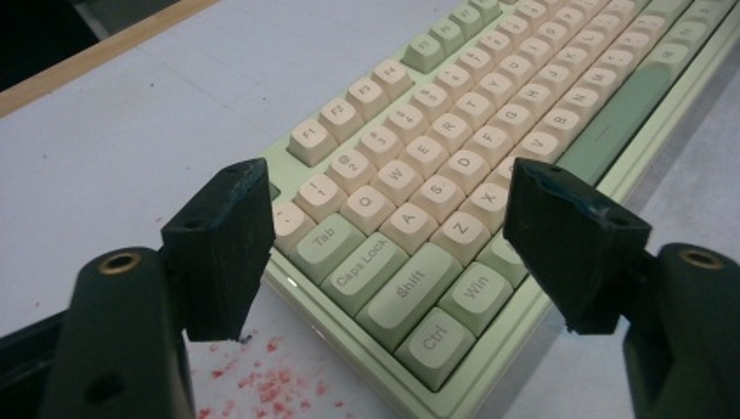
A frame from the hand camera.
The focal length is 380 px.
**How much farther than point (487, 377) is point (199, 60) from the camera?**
18.6 cm.

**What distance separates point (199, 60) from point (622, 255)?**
33.0 cm.

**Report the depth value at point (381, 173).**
16.5 cm.

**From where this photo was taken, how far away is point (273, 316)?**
16.7 cm.

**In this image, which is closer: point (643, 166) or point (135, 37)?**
Point (643, 166).

